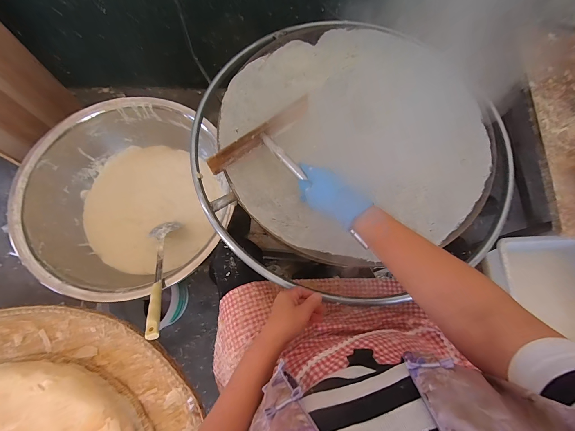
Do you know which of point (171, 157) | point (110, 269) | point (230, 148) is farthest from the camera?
point (171, 157)

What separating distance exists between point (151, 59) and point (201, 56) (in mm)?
212

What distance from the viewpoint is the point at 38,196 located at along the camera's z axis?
28.50 inches

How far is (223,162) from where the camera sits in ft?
1.697

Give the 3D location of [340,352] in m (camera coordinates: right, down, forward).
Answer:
(0.078, 0.204, 0.404)

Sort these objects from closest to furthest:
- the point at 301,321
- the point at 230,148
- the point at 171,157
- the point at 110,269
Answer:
the point at 301,321 → the point at 230,148 → the point at 110,269 → the point at 171,157

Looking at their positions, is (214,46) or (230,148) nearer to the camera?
(230,148)

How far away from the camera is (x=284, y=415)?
0.824ft

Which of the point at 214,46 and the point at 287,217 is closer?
the point at 287,217

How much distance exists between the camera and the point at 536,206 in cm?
78.2

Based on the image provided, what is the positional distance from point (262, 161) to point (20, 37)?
1.170 metres

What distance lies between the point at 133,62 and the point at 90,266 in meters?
0.893

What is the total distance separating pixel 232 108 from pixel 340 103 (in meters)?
0.234

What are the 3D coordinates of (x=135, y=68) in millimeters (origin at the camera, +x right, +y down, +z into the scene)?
(-660, -637, 1178)

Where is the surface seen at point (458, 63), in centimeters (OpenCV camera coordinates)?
(38.4, -34.3, 61.2)

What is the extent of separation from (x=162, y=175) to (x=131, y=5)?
59.3 cm

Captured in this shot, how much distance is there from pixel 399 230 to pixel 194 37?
1077mm

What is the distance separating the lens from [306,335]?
20.45 inches

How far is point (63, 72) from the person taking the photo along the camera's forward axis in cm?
118.0

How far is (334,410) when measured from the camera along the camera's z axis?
9.92 inches

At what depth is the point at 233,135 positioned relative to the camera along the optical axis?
0.577 m

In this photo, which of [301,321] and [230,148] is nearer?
[301,321]

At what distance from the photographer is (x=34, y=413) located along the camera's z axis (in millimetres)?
510
